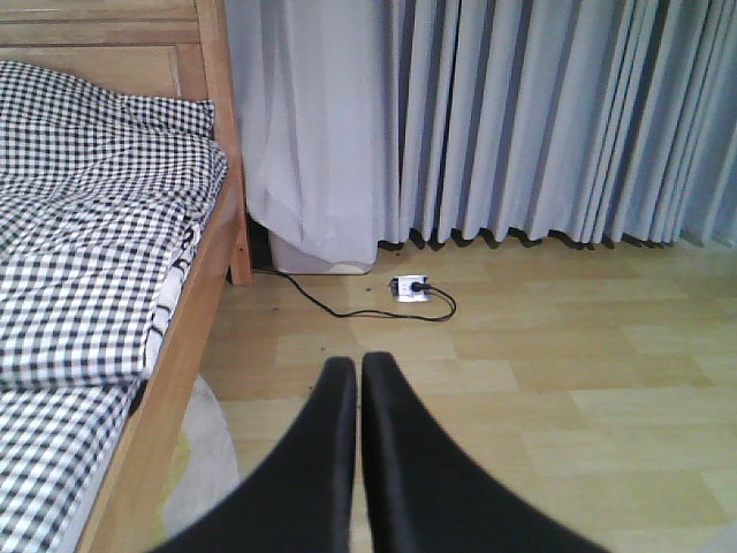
The camera sees the curtains at (x=518, y=114) at a depth of 1.8 meters.
The camera sees point (x=640, y=174) at a depth of 1.9 meters.
The camera sees point (x=712, y=243) at a depth of 2.1 meters.
